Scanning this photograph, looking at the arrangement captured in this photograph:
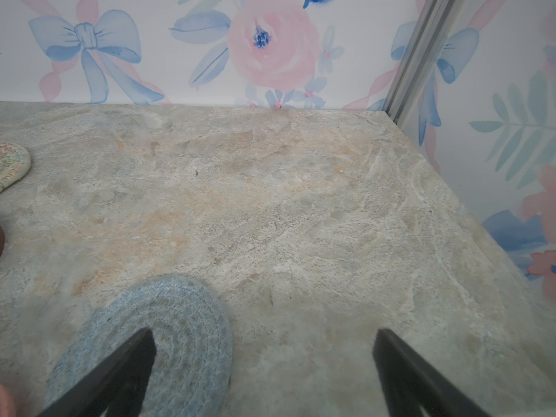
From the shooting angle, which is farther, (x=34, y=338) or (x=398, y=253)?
(x=398, y=253)

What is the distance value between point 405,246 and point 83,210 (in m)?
0.32

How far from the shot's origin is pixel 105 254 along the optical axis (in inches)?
7.50

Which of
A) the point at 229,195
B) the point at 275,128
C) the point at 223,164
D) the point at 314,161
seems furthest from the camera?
the point at 275,128

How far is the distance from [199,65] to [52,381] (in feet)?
1.26

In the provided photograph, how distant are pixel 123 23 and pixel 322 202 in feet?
1.18

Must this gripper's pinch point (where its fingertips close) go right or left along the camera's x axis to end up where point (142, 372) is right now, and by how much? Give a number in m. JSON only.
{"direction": "left", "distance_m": 0.046}

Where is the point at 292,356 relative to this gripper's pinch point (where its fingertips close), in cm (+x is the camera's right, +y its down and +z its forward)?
(1.3, 4.4, 6.5)

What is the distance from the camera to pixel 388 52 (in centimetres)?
39.4

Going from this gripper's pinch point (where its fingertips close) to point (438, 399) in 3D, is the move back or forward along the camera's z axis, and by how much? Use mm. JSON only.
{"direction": "back", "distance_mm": 31}

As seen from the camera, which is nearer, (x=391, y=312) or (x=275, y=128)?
(x=391, y=312)

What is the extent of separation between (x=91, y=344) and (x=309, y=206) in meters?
0.21

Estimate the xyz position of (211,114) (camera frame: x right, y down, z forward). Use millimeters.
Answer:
(-107, -140, 368)

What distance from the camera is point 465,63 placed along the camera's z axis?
33.9 centimetres

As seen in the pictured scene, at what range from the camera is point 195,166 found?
0.28 metres

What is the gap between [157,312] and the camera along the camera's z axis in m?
0.17

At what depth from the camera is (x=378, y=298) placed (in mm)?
195

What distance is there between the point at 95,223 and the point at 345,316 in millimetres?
234

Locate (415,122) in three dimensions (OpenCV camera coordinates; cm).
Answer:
(24.2, -14.3, 42.6)

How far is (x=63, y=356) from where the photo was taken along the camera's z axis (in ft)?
0.47

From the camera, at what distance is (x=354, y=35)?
371 millimetres

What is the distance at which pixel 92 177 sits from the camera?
25.2cm

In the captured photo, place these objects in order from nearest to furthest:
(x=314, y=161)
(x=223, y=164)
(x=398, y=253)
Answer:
1. (x=398, y=253)
2. (x=223, y=164)
3. (x=314, y=161)

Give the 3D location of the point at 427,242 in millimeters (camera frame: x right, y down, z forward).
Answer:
(148, 32, 241)

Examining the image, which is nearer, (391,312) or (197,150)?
(391,312)

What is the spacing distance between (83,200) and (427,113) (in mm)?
499

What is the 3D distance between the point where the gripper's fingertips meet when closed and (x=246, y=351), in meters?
0.08
